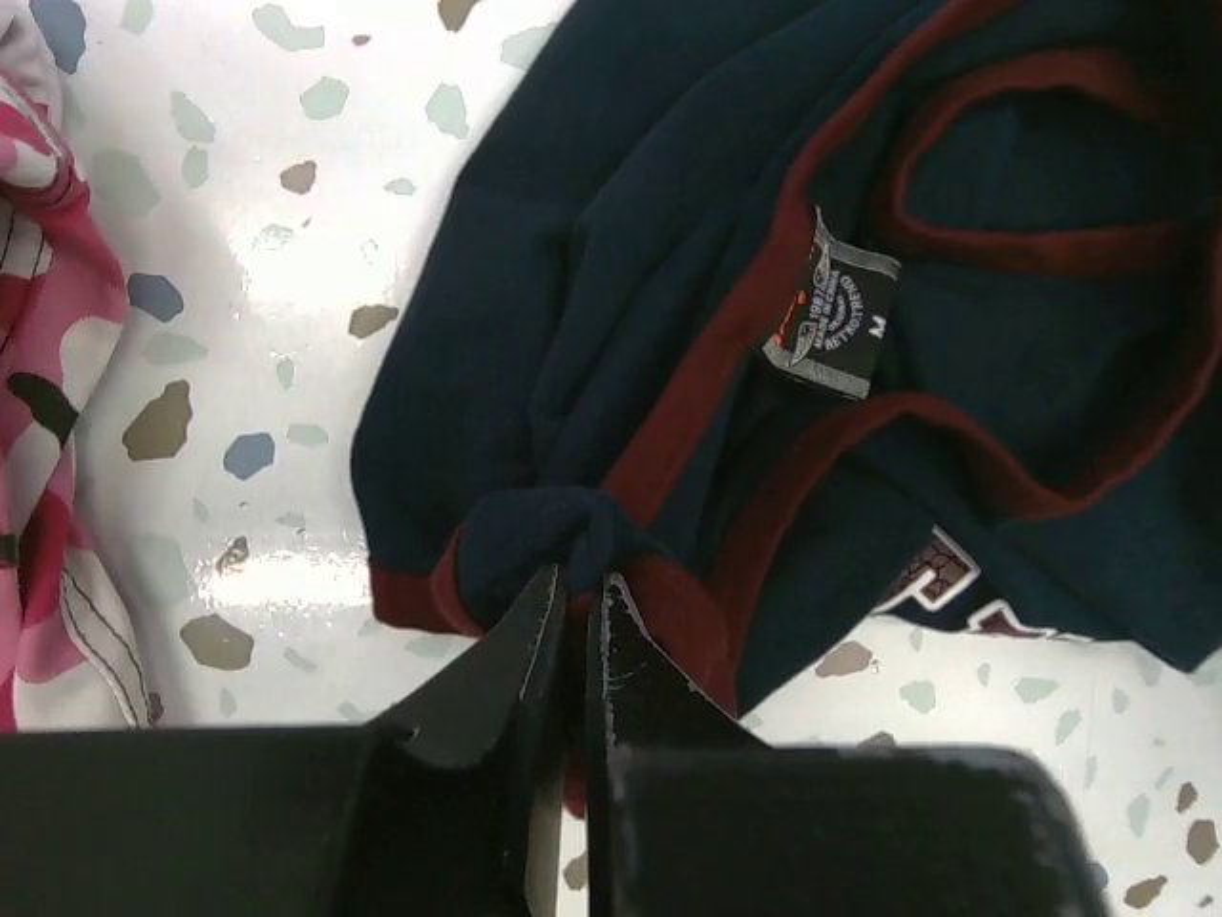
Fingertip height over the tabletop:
90 mm
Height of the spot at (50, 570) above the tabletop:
28 mm
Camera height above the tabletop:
235 mm
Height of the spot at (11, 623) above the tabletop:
31 mm
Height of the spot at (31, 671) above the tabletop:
29 mm
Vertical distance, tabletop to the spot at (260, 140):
0 mm
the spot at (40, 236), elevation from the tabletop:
36 mm
